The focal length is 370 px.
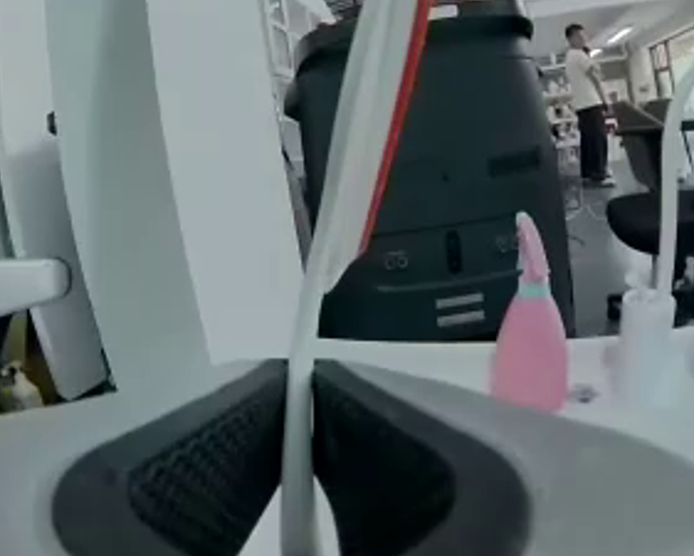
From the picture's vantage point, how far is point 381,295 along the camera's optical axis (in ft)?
2.59

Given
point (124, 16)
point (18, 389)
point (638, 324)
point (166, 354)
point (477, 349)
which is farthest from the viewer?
point (18, 389)

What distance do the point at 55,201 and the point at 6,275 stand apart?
1.12m

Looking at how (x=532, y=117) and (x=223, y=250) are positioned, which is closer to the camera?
(x=223, y=250)

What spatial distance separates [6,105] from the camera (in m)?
0.75

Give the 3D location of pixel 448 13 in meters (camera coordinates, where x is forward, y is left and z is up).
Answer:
(0.537, -0.193, 0.448)

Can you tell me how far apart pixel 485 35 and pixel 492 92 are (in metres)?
0.11

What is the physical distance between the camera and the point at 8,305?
0.483ft

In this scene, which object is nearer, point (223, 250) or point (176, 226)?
point (176, 226)

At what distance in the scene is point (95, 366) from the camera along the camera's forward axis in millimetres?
1141

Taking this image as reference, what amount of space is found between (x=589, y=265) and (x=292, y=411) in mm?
2399

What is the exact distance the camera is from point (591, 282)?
6.094 feet

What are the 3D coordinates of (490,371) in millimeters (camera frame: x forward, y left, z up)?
(476, -179, -122)

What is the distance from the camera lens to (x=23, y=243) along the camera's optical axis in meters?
0.88

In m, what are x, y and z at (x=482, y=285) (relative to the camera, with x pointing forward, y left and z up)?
(0.769, -0.277, -0.022)

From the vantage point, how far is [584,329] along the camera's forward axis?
1.51 metres

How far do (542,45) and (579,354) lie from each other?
5638 millimetres

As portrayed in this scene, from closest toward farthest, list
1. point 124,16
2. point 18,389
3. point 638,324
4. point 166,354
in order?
point 124,16 → point 638,324 → point 166,354 → point 18,389

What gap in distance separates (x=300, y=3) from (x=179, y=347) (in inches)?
102.81

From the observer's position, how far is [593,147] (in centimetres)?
382.4

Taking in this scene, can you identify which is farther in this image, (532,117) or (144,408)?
(532,117)

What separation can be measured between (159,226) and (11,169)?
3.064ft

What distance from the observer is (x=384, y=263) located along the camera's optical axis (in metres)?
0.77
